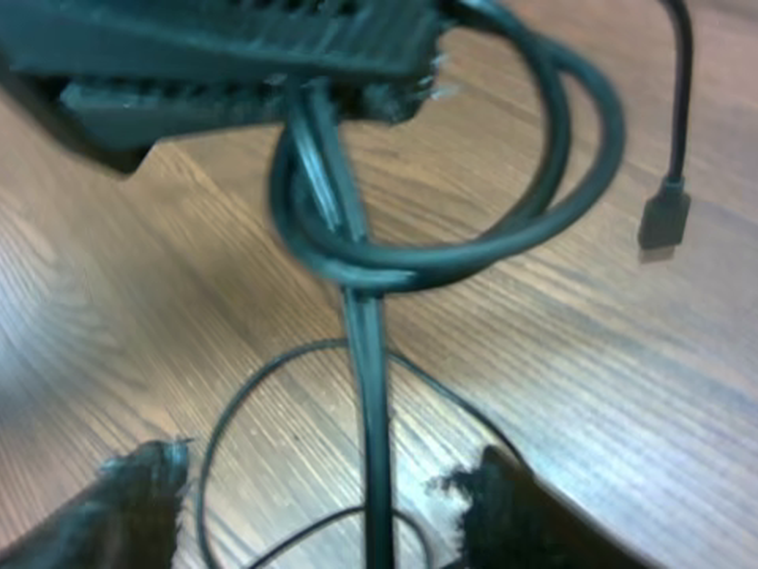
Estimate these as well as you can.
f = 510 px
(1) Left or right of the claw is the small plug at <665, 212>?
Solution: Right.
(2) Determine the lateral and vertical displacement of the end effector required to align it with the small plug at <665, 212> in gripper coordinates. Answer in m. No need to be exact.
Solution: Right 0.22 m and down 0.03 m.
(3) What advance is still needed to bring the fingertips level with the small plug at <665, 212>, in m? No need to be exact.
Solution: 0.26 m.
